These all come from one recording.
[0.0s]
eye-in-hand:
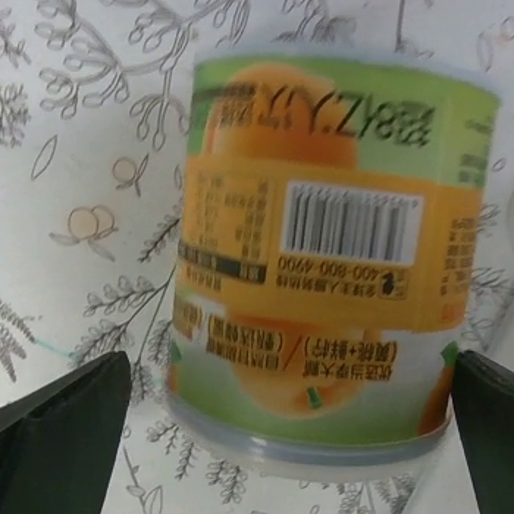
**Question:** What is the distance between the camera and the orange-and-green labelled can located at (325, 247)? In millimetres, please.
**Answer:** around 112 mm

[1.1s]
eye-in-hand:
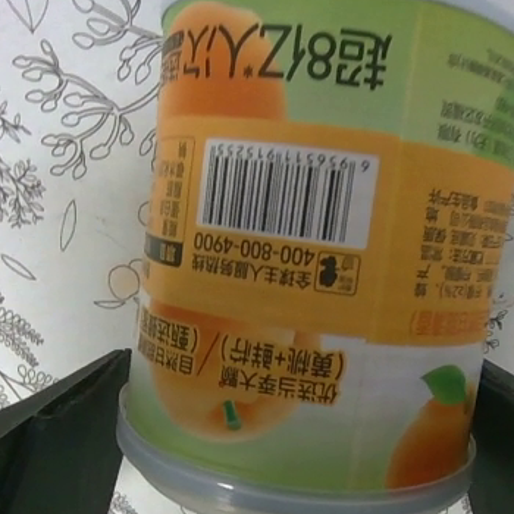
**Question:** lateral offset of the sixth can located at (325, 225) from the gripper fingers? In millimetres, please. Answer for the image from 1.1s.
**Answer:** 5 mm to the right

